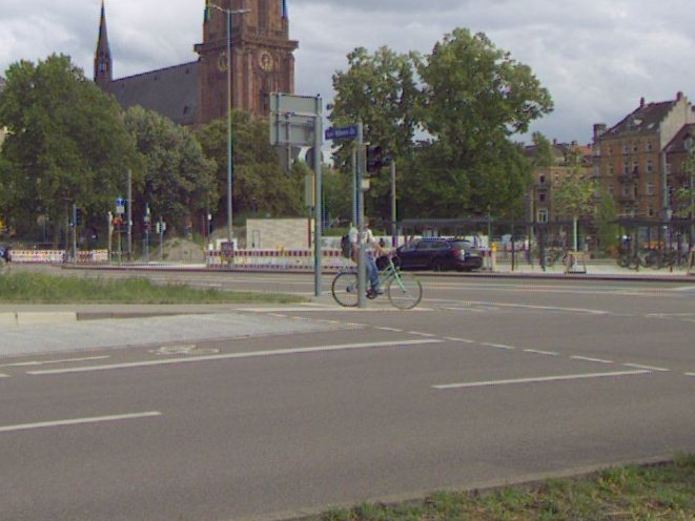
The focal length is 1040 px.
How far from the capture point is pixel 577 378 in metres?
10.4

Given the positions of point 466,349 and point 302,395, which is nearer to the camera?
point 302,395

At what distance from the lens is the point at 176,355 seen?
37.7ft

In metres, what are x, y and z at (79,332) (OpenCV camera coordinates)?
(-3.63, 0.96, 13.75)

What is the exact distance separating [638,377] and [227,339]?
4815 mm

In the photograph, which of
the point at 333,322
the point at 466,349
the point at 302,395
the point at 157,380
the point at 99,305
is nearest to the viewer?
the point at 302,395

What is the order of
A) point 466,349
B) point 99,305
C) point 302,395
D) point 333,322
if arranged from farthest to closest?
point 99,305, point 333,322, point 466,349, point 302,395

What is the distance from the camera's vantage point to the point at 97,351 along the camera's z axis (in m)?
11.9

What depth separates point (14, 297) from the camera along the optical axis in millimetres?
18023

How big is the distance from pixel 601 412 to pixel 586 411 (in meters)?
0.11

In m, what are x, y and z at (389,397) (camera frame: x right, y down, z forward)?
(0.31, 1.08, 8.82)

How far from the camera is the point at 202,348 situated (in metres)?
12.2

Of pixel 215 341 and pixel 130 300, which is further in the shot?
pixel 130 300

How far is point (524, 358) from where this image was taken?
11.7m

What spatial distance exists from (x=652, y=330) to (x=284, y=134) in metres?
14.1

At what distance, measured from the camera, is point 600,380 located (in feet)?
33.9

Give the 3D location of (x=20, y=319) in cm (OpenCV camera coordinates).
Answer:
(-492, 89, 1516)

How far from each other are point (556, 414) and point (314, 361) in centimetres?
333

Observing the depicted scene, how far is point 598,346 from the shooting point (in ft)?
43.5

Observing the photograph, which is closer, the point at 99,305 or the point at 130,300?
the point at 99,305

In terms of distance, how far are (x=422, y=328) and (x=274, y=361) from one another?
13.6 feet

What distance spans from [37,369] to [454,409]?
4.21m

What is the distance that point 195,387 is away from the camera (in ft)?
29.2
